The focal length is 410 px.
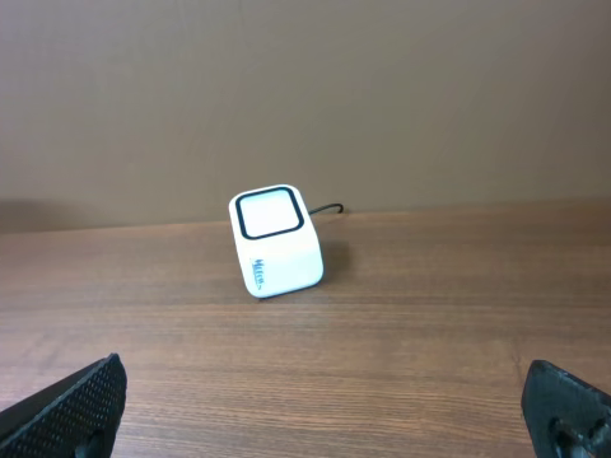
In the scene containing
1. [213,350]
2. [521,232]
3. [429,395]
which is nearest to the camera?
[429,395]

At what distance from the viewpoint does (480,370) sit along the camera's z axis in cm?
32.3

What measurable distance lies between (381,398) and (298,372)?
76mm

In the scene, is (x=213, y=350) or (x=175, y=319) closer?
(x=213, y=350)

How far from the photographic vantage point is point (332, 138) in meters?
0.596

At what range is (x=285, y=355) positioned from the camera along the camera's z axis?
1.239 feet

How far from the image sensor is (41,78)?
646mm

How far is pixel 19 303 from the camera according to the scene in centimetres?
54.9

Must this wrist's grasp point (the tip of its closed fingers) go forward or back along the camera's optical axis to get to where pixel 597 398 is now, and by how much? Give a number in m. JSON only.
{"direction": "back", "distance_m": 0.025}

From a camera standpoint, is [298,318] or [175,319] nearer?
[298,318]

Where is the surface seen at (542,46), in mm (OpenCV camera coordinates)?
(290, -223, 486)

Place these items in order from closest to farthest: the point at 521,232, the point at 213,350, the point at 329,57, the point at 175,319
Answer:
the point at 213,350
the point at 175,319
the point at 521,232
the point at 329,57

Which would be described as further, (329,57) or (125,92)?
(125,92)

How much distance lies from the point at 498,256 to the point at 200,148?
1.485 ft

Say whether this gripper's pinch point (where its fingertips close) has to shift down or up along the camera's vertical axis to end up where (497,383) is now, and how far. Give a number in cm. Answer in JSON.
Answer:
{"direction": "down", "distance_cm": 8.5}

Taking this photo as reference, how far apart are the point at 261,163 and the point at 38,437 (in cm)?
58.5

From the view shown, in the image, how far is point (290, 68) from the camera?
56.2cm

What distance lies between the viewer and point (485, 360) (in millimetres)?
331

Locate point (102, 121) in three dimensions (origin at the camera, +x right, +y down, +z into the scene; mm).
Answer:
(-318, -169, 660)

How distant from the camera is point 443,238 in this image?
52.2 cm

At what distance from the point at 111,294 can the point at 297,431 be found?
336mm

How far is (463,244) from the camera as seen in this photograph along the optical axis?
50.0cm

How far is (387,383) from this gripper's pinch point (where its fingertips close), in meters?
0.258

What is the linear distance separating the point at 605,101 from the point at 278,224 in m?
0.440

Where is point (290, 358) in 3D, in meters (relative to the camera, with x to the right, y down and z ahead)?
(-0.013, 0.116, 0.373)

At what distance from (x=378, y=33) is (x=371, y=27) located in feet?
0.041

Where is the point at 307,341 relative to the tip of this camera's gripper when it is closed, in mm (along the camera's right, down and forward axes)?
(-2, 72, 296)
